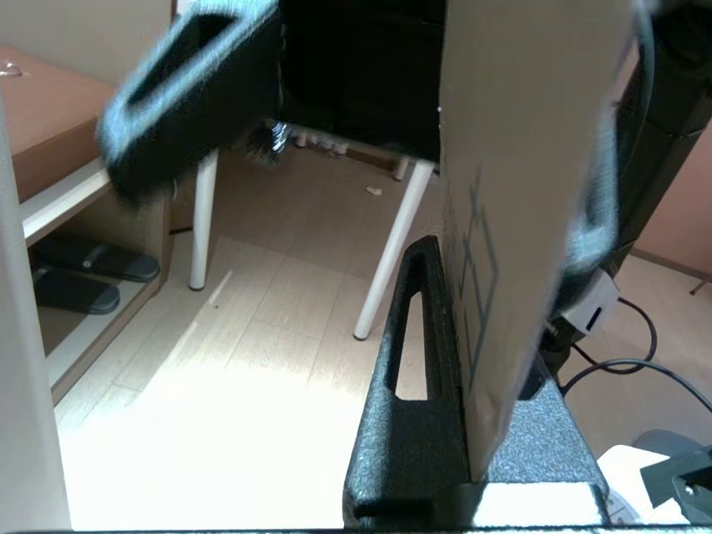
[INFO] closer to camera (the point at <678, 271> vs the point at <144, 242>): the point at <144, 242>
[INFO] farther target (the point at <586, 389>, the point at <57, 347>): the point at <586, 389>
[INFO] the point at <366, 311> observed depth: 1.29 metres
